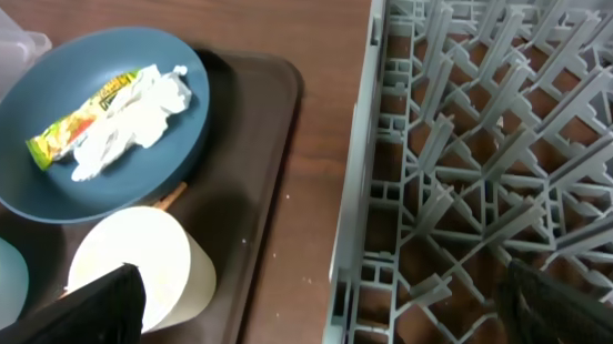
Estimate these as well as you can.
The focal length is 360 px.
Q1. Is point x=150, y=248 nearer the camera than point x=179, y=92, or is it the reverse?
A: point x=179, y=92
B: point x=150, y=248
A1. B

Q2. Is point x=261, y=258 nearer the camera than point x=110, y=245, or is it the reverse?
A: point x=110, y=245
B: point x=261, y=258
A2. A

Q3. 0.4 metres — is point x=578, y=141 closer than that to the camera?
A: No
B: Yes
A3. B

